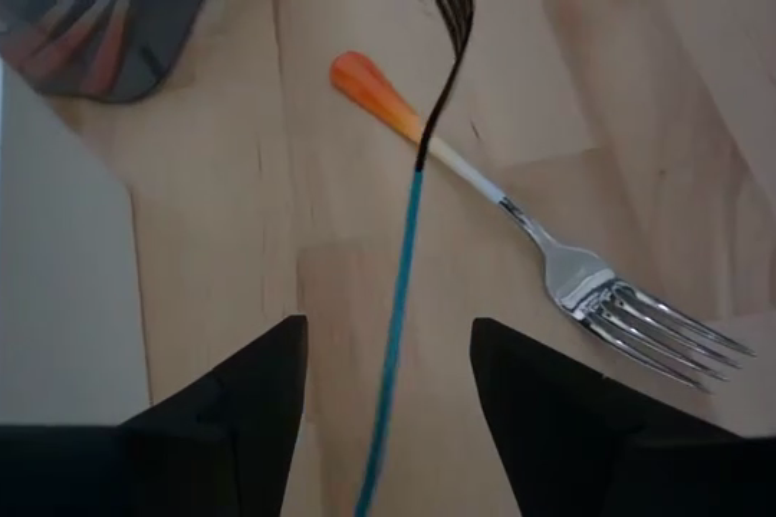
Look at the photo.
Operator: Left or right of the claw is the white bin seen at (12, 206)?
Robot: left
Operator: In the wrist camera's image, what's the vertical gap between the white bin seen at (12, 206) and the gripper's pointing direction?
Robot: 24 millimeters up
Operator: distance left right from fingers to the fork seen at (637, 323)?
Robot: 93 millimeters right
